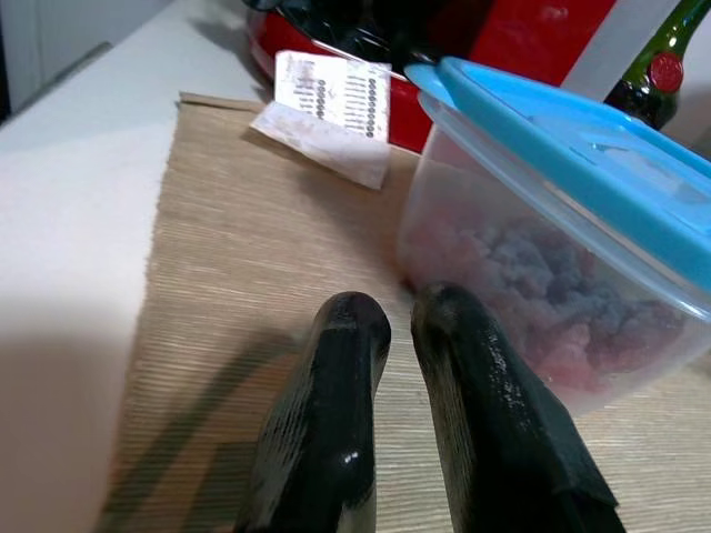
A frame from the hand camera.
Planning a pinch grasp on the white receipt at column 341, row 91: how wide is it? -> 3.8 centimeters
